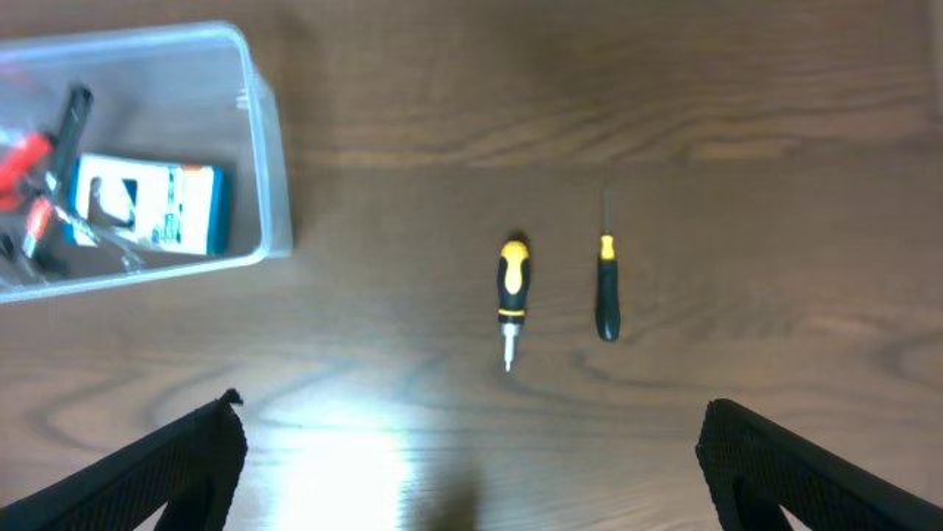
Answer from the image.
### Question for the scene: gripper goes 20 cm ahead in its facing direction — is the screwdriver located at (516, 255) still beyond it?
yes

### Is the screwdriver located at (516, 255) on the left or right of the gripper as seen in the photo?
right

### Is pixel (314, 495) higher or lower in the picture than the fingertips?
lower

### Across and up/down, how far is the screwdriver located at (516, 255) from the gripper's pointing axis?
4.2 cm to the right; 10.4 cm down

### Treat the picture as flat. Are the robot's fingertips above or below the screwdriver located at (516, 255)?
below

